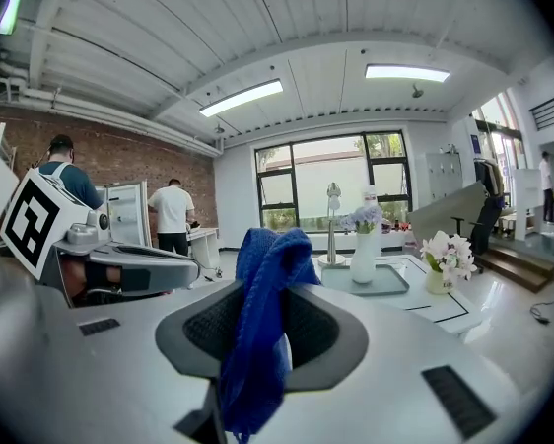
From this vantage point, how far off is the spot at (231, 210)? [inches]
144.3 inches, roughly.
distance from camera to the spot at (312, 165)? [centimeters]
It's roughly 325.1 centimeters from the lens.
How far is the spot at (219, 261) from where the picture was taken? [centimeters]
Around 298.5 centimeters.
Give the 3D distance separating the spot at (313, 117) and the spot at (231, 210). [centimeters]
It comes to 289.1 centimeters.
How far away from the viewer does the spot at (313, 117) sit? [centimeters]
I'd estimate 266.9 centimeters.
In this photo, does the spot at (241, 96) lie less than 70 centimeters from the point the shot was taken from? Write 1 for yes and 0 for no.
0
